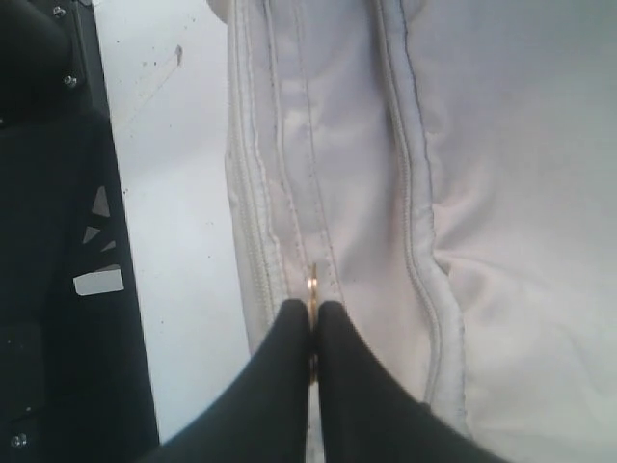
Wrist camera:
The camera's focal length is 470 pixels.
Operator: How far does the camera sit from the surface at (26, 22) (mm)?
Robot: approximately 347 millimeters
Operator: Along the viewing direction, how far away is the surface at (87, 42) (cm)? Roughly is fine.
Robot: approximately 39 centimeters
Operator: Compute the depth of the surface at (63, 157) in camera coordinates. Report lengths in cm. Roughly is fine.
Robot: approximately 37 centimeters
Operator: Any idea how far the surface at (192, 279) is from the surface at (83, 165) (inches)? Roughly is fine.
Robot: approximately 5 inches
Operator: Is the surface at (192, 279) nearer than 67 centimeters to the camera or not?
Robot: yes
